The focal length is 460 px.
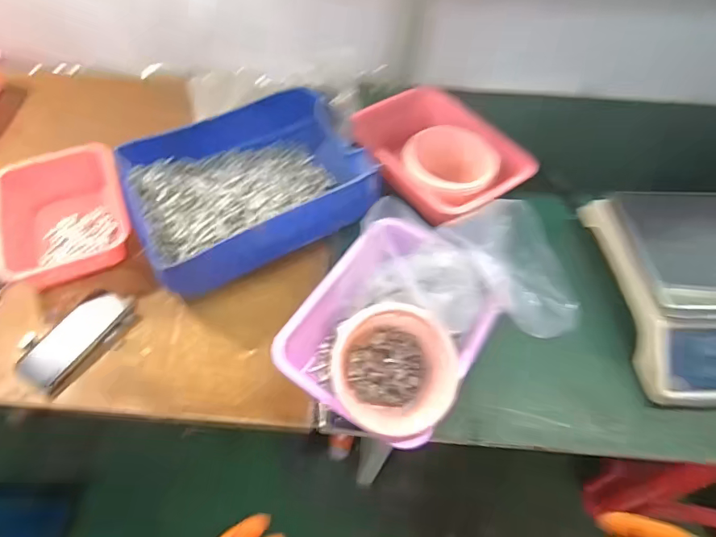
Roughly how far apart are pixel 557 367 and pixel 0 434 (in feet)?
4.40

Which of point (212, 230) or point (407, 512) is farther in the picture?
point (407, 512)

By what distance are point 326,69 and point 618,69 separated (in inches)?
30.49

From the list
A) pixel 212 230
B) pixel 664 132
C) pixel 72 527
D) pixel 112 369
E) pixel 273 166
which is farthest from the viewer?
pixel 72 527

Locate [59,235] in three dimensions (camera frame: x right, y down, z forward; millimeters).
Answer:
(-529, -58, 782)

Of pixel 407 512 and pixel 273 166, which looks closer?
pixel 273 166

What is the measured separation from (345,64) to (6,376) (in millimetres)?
882

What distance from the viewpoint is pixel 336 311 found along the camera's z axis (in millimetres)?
684

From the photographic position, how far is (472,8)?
4.412 feet

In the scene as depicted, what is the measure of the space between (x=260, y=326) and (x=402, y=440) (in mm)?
284

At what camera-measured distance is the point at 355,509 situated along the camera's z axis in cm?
135.1

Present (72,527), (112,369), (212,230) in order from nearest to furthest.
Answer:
1. (112,369)
2. (212,230)
3. (72,527)

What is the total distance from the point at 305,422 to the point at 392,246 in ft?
0.91

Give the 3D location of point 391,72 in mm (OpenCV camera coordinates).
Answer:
(71, -424, 986)

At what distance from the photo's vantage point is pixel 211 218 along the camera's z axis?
0.76m

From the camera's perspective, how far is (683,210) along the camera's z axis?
3.069ft

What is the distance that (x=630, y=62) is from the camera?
1214 millimetres

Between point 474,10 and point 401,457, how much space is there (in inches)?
51.95

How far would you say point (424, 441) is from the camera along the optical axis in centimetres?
55.1

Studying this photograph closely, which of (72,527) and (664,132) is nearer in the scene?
(664,132)

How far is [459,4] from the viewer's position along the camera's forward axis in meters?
1.35

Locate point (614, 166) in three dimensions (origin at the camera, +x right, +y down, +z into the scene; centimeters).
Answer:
(62.8, -25.3, 117.4)

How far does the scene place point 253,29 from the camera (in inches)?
40.05
